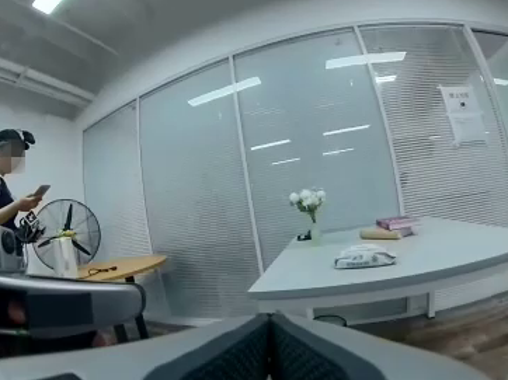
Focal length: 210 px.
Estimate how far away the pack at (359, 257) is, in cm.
65.5
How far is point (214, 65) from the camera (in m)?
1.729
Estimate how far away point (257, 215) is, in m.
1.663
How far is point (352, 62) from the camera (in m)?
1.434
